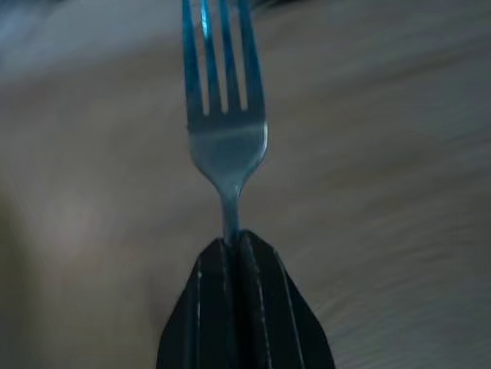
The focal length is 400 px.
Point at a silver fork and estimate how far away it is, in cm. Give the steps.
Location: (226, 139)
Edges: (187, 116), (264, 109)
Size in the image = √((264 − 187)² + (116 − 109)²) = 77 px
Real size ≈ 2.4 cm
Depth = focal length × real size / size in the image = 400 × 2.4 / 77 = 12.5 cm
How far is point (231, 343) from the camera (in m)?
0.068
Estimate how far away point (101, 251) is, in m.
0.228
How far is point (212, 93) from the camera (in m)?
0.122
